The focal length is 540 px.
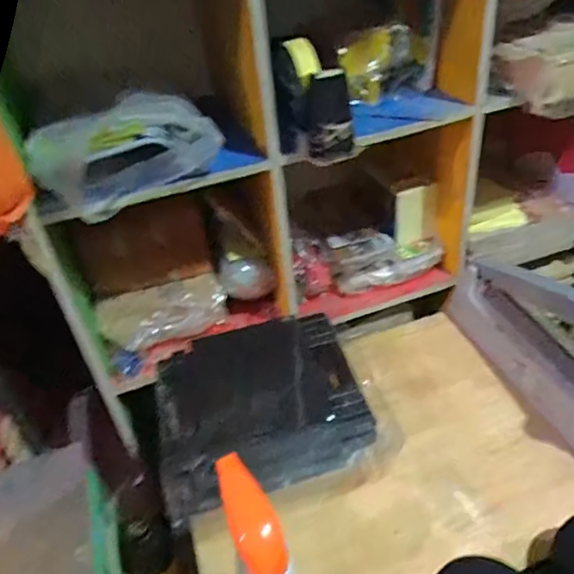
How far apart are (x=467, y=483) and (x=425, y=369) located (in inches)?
7.21

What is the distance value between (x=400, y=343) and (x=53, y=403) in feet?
2.262

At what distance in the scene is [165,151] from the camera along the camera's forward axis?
0.624m

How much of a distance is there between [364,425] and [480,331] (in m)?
0.308

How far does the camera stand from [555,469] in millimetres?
676

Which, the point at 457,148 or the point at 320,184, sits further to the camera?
the point at 320,184

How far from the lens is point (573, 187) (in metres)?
0.952

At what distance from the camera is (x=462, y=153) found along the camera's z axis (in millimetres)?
811

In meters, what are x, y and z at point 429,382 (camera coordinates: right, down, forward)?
(0.211, 0.141, 0.795)

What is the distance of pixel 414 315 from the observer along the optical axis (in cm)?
92.9

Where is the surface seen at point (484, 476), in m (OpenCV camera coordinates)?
(0.251, 0.240, 0.683)

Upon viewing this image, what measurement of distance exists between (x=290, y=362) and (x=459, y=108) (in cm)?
42.1

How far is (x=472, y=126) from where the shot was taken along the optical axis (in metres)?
0.757

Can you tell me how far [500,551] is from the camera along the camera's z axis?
1.999 ft

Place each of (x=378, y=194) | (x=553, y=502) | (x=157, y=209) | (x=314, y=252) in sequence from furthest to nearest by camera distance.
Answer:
1. (x=378, y=194)
2. (x=314, y=252)
3. (x=157, y=209)
4. (x=553, y=502)

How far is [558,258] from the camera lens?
982 millimetres

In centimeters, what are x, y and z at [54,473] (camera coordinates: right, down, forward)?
(-31.9, 25.6, 74.0)

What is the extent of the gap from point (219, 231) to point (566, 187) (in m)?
0.622

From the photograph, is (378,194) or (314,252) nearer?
(314,252)

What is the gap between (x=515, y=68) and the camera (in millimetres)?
730

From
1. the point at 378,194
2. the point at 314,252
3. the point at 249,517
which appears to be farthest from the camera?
the point at 378,194

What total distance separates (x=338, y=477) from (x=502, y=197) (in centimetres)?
57.4

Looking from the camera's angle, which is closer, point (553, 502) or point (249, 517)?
point (249, 517)
